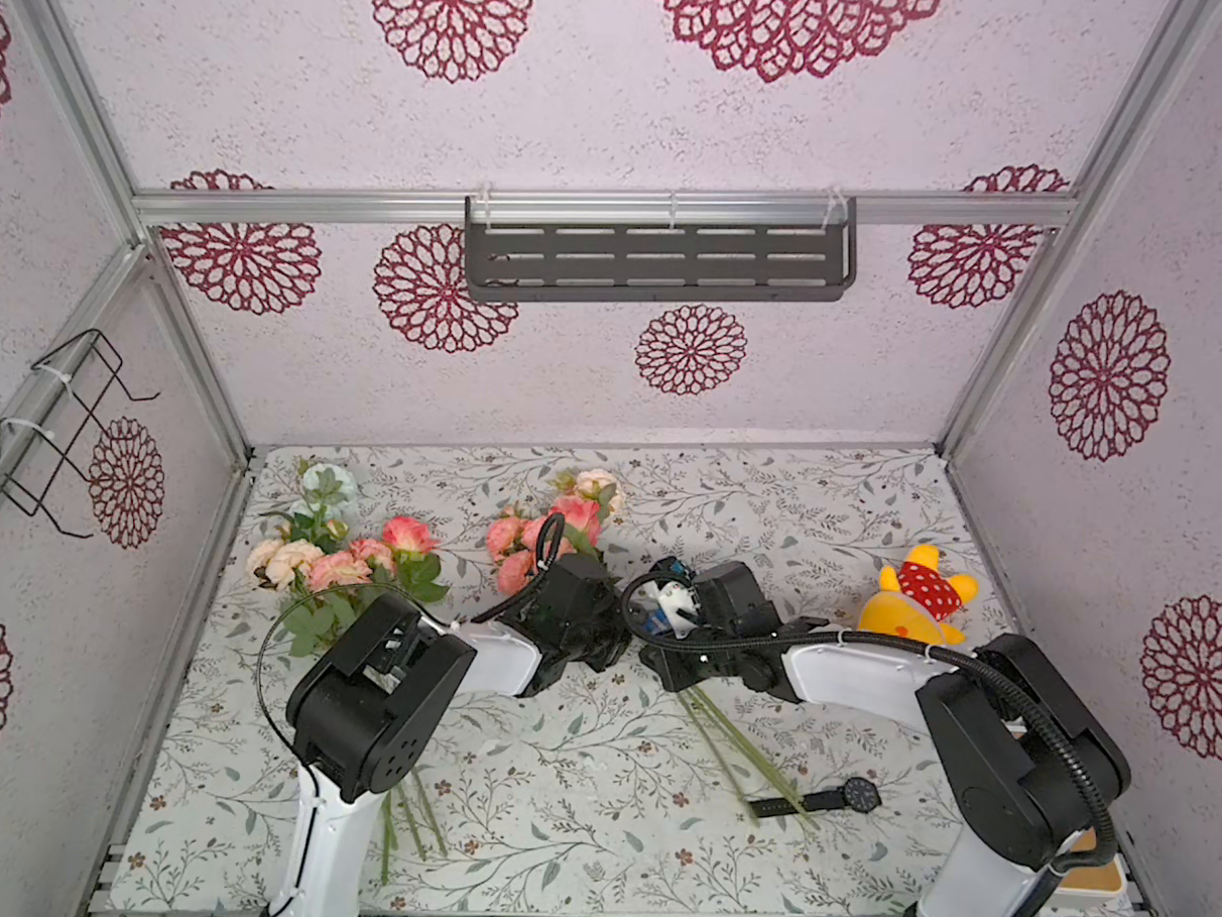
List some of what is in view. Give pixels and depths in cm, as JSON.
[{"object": "black wristwatch", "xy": [860, 794], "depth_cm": 87.2}, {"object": "yellow plush toy", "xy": [917, 600], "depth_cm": 97.1}]
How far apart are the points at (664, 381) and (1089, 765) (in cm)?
82.1
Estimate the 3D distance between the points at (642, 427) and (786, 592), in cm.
37.5
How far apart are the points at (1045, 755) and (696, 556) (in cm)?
62.8
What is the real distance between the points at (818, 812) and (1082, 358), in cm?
68.0
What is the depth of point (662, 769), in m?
0.901
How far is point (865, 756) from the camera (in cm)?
91.2
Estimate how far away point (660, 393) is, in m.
1.215
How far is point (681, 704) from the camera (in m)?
0.912
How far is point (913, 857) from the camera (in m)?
0.839
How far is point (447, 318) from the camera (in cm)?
109.6
